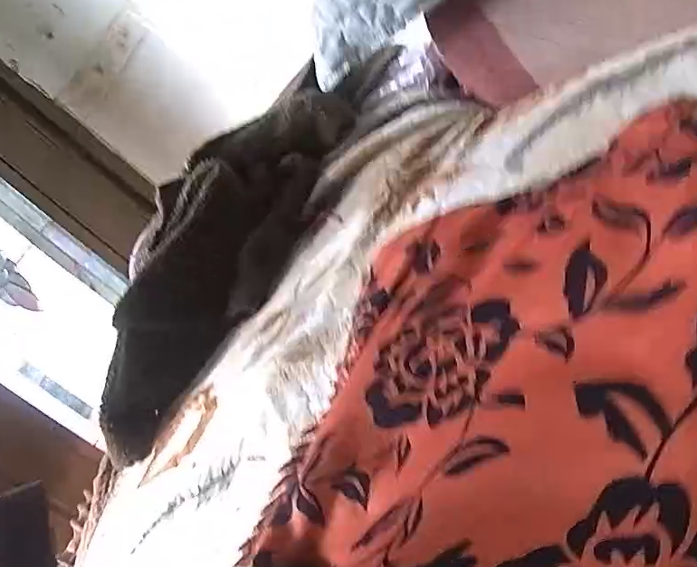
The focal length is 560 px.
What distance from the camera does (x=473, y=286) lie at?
25.5cm

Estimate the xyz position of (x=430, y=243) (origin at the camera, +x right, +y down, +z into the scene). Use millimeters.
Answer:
(45, -23, 313)

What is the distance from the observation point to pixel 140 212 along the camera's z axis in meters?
1.276

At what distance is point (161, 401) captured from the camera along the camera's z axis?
0.640 meters

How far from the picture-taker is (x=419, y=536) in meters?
0.169

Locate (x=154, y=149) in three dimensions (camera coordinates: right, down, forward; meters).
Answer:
(-0.475, -0.344, 1.284)

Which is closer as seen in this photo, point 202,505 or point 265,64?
point 202,505

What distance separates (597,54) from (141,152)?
3.586ft

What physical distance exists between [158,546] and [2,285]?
2.832 ft

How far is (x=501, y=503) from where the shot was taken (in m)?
0.155

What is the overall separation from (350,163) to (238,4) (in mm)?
544

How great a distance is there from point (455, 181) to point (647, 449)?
0.394 meters

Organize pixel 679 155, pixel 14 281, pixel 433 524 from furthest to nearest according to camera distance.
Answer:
pixel 14 281
pixel 679 155
pixel 433 524

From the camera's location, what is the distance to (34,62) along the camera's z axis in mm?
1144

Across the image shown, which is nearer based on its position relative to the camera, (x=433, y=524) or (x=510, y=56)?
(x=433, y=524)

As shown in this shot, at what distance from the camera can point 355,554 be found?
0.628ft

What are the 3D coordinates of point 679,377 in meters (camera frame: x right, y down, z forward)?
(0.095, 0.023, 0.139)

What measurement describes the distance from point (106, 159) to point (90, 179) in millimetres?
69

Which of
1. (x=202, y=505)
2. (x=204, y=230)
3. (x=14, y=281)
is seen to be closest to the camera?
(x=202, y=505)

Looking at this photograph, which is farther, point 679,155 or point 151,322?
point 151,322

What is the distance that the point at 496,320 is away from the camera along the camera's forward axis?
226 millimetres

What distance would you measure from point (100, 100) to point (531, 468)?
1.371 meters

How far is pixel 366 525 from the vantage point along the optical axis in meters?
0.201
